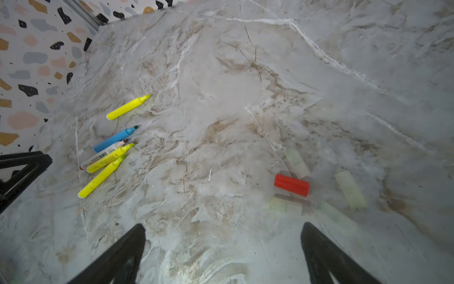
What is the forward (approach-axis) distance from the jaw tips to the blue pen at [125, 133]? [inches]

9.6 in

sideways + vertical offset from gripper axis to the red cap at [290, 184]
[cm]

8.3 cm right, 4.3 cm down

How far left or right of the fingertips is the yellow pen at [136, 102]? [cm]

19.1 cm left

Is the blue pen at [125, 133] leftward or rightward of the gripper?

left

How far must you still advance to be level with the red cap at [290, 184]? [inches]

3.4 in

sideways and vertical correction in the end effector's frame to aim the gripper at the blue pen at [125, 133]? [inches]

8.0 in left, 2.0 in down

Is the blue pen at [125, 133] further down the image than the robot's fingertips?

no

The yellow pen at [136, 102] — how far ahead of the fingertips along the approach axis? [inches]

11.6 in

